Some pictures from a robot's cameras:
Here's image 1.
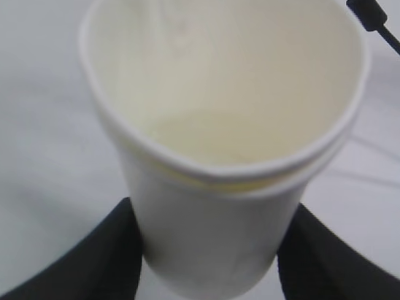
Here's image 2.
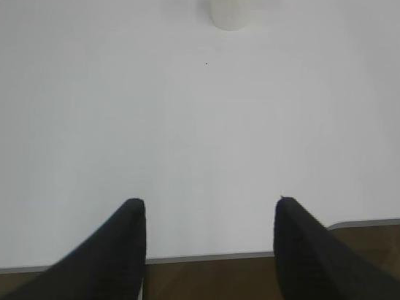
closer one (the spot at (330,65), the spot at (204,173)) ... The spot at (204,173).
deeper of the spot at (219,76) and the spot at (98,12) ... The spot at (98,12).
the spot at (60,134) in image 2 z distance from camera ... 17 in.
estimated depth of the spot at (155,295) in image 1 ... 8 in.
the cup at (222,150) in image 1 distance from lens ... 6 in.
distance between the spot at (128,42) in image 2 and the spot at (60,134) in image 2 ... 7 in.
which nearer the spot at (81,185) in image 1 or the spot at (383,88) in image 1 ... The spot at (81,185) in image 1.
